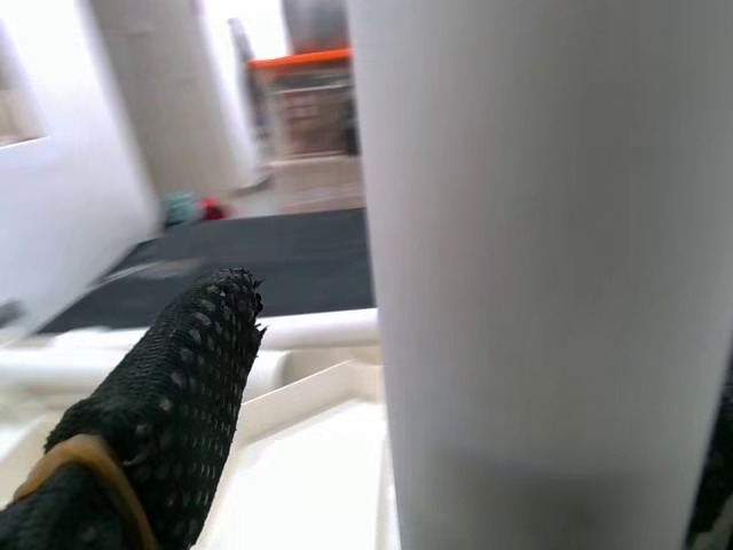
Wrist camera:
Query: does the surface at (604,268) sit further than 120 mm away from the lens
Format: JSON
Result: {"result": false}
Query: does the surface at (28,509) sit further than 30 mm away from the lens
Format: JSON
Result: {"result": true}
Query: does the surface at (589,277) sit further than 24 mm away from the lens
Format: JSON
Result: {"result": true}
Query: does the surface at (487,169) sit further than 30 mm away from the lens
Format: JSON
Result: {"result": true}
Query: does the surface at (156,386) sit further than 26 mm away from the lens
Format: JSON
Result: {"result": true}
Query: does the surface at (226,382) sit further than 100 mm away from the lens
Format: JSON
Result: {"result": false}
